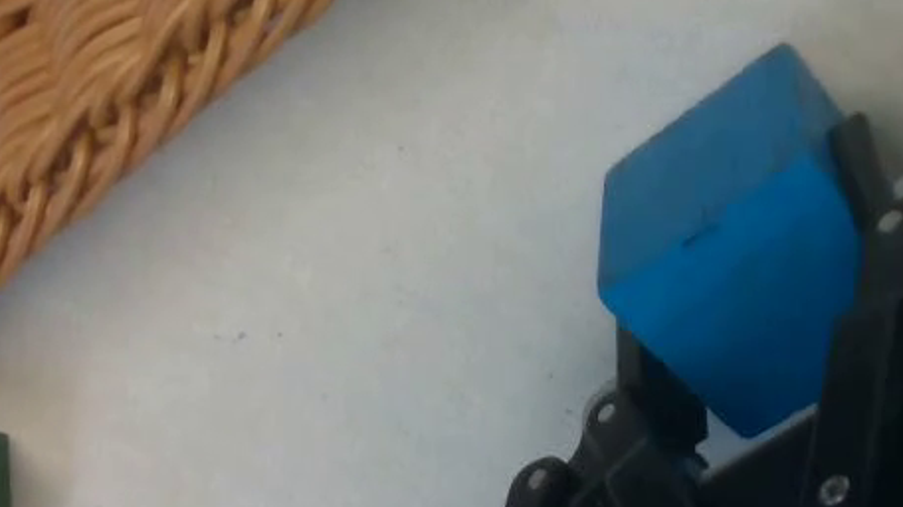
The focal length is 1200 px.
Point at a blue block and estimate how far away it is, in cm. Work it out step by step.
Pixel: (727, 276)
Edge pixels: (638, 341), (846, 185)
Size in the image = sqrt((846 - 638)**2 + (341 - 185)**2) = 260 px
Real size ~ 4.9 cm
Distance from the camera = focal length * real size / size in the image = 1200 * 4.9 / 260 = 22.6 cm
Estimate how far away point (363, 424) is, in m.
0.326
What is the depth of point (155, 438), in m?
0.334
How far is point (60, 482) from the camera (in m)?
0.347
